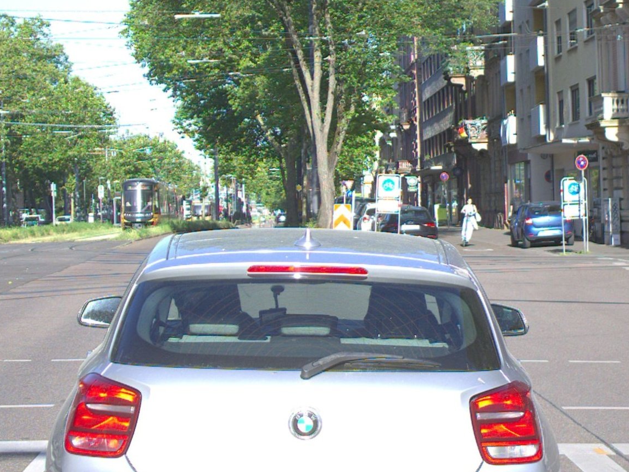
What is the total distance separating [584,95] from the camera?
71.7 meters

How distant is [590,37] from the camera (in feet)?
233

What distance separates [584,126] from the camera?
71715 mm

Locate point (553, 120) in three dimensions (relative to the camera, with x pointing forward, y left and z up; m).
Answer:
(77.12, -9.79, 4.69)

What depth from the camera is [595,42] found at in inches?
2700

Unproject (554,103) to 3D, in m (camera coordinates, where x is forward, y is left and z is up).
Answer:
(79.58, -10.12, 5.59)

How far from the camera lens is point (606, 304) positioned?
27.7 meters

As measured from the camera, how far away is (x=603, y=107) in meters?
67.4

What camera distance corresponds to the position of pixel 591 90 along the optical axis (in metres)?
71.1

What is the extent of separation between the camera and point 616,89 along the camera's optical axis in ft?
211

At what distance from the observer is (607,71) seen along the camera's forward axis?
2605 inches

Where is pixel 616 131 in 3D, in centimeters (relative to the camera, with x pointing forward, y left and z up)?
(6077, -976, 336)
